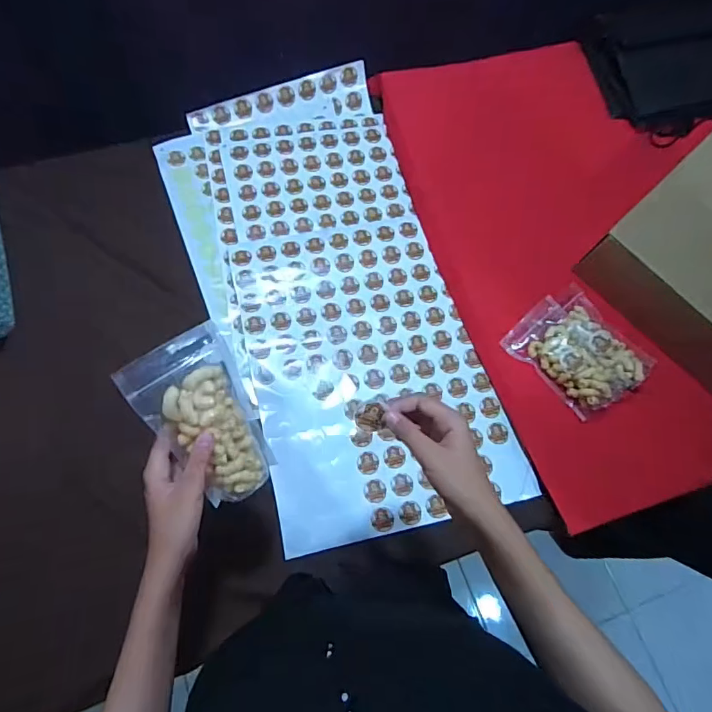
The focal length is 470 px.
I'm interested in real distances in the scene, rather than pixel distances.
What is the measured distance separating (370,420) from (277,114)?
63.3 cm

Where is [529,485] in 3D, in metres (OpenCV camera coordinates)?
(0.241, 0.183, 0.674)

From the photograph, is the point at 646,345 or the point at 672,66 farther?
the point at 672,66

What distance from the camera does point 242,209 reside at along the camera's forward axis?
0.764m

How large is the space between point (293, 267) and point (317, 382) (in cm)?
18.4

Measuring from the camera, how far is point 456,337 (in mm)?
731

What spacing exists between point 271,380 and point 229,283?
16.4 cm

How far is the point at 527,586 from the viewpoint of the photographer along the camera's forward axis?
0.377 meters

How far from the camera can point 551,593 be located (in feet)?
1.242

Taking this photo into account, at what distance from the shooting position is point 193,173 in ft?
2.542

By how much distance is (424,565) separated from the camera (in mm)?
628

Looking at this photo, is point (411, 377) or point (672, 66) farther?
point (672, 66)

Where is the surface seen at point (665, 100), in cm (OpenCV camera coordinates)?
(59.5, -49.3, 96.4)

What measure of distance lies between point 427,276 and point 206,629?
59.3 cm

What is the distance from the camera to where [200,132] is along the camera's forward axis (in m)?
0.799

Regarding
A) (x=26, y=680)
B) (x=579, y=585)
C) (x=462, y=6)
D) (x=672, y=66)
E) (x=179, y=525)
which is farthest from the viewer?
(x=579, y=585)

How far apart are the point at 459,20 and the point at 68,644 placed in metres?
1.183

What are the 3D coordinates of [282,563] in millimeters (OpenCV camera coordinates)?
(-97, 273, 609)

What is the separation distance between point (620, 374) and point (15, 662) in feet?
3.075

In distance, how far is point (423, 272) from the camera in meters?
0.770

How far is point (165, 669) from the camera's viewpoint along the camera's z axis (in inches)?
14.98

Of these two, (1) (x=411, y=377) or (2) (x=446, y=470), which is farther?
(1) (x=411, y=377)

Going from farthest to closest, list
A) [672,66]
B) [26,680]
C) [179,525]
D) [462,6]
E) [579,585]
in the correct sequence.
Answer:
[579,585] > [672,66] > [462,6] > [26,680] > [179,525]
